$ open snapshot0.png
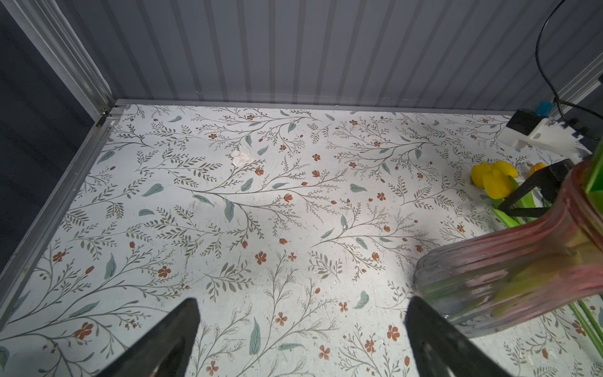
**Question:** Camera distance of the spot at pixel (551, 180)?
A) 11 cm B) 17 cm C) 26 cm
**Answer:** C)

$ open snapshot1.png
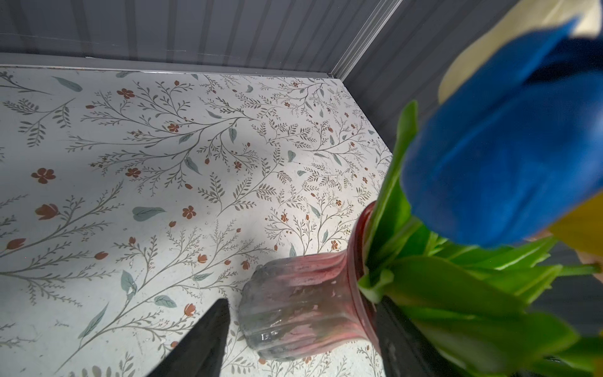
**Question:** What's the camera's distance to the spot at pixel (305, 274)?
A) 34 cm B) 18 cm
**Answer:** B)

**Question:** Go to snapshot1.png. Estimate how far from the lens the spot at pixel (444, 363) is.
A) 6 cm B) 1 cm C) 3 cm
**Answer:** A)

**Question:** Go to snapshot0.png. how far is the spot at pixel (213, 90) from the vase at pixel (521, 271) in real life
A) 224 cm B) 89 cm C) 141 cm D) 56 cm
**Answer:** D)

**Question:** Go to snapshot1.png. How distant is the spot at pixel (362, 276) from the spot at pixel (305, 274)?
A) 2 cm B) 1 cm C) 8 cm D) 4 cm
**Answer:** C)

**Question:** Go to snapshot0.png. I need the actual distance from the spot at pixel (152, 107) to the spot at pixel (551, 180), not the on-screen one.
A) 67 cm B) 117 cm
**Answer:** A)

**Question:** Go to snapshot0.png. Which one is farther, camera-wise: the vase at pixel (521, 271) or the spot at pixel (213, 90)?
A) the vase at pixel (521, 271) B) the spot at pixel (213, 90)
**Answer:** B)

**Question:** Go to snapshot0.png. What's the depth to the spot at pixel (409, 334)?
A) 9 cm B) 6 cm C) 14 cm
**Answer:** A)

